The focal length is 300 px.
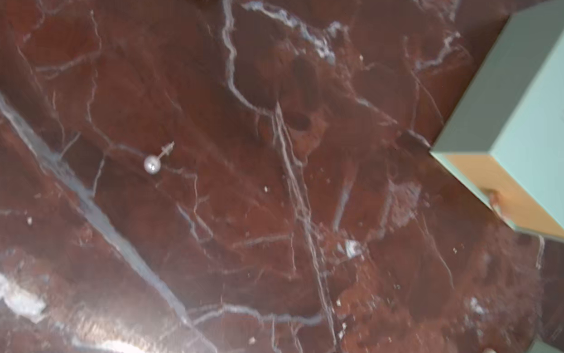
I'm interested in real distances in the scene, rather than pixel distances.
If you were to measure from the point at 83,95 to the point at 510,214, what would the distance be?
25.8cm

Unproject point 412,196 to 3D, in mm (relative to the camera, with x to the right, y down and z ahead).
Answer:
(78, 13, 207)

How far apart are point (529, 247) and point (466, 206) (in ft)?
0.22

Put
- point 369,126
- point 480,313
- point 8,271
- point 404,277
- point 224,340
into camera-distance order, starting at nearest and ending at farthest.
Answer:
point 8,271 < point 224,340 < point 369,126 < point 404,277 < point 480,313

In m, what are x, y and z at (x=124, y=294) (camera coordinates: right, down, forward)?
(-0.081, 0.057, 0.141)

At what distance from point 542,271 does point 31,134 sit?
0.34m

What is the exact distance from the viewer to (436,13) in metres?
0.20

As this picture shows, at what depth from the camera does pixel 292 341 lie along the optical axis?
18.3 centimetres

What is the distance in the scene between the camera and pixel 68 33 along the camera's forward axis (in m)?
0.12

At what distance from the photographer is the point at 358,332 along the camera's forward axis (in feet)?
0.66

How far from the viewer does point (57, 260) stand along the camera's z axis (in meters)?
0.13

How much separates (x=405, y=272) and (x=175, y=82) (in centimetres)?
17.7

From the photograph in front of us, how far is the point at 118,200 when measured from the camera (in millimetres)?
137

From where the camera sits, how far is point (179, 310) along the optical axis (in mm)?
153

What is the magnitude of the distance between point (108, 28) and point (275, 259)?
0.451 feet

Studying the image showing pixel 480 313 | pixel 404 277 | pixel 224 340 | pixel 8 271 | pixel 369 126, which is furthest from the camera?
pixel 480 313

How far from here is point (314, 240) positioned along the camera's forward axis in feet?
0.60

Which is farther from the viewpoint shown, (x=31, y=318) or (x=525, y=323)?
(x=525, y=323)

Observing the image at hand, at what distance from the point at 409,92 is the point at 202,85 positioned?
12.1 cm

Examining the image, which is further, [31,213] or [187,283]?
[187,283]

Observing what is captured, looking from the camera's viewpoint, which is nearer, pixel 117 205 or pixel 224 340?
pixel 117 205

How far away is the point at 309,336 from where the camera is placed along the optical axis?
187mm

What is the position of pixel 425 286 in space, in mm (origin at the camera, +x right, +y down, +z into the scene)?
(91, 69, 219)
